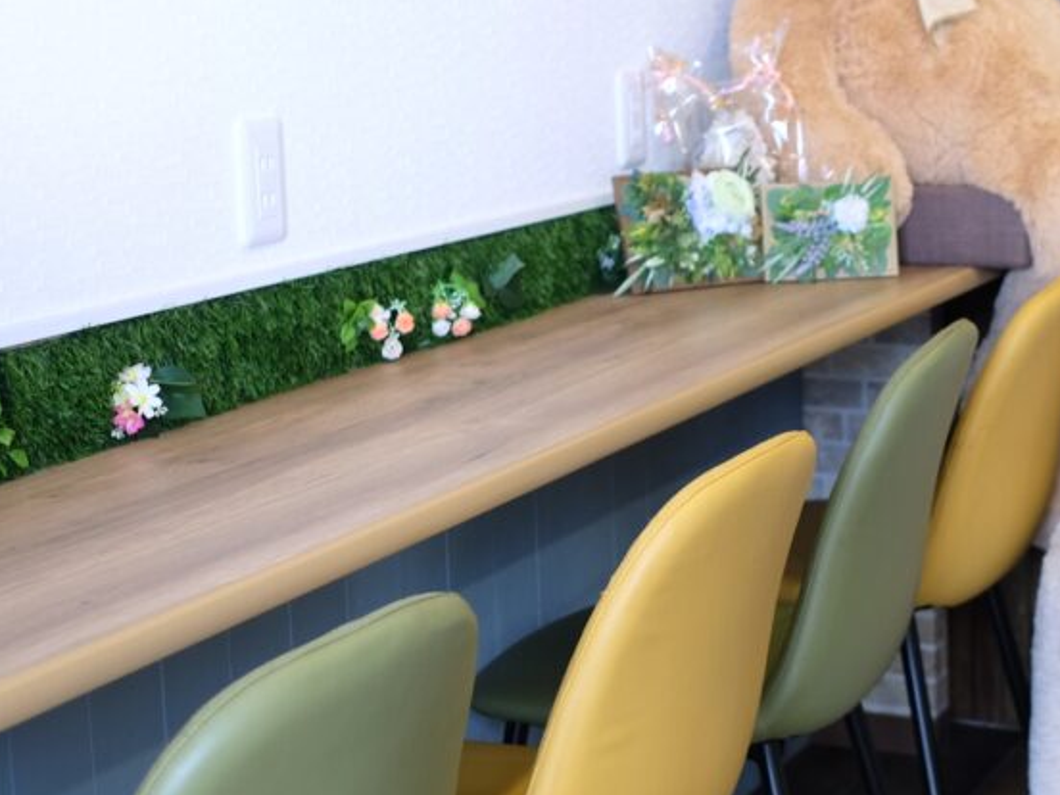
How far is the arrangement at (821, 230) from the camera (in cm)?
324.5
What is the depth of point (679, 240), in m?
3.150
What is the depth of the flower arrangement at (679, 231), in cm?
318.0
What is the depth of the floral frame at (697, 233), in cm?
318.0
